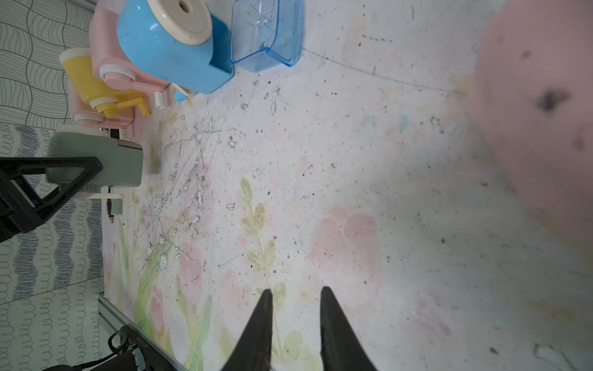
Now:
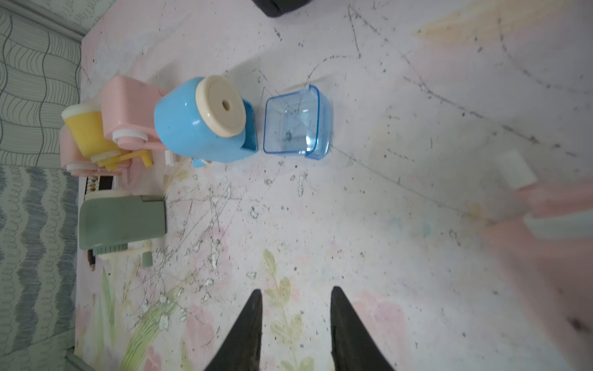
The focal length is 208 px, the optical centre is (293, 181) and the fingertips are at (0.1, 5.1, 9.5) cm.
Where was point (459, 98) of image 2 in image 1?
out of view
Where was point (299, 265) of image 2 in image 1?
[272, 188]
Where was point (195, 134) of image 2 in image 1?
[156, 43]
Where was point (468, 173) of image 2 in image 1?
[457, 38]
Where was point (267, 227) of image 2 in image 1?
[244, 154]
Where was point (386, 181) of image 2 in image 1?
[359, 74]
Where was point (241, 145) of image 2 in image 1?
[210, 60]
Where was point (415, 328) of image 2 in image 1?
[387, 239]
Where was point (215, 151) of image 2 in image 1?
[181, 66]
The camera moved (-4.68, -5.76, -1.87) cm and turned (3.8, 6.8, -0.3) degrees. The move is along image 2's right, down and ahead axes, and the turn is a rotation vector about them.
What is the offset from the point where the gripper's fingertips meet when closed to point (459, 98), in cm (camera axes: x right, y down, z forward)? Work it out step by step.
Match in image 1: out of view, so can't triangulate
Depth by eye ≈ 14.8 cm
Right of the camera ≈ 11.8 cm
Down from the camera ≈ -5.5 cm
From the fingertips = (right, down, depth) - fingertips = (11.8, -5.5, 14.8) - (0.1, 5.1, 9.5) = (11.7, -10.6, 5.3) cm
If I closed now, would that point be between the fingertips? no
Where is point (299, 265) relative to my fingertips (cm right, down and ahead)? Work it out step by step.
Match in image 1: (272, 188)
Lens distortion: small, but non-square pixels can throw off triangulation
Depth by eye ≈ 20.3 cm
Right of the camera ≈ 0.6 cm
Down from the camera ≈ 7.6 cm
From the fingertips = (right, down, depth) - fingertips = (0.6, 7.6, 20.3) - (0.1, 5.1, 9.5) = (0.5, 2.5, 10.8) cm
If I closed now, would that point be between the fingertips? no
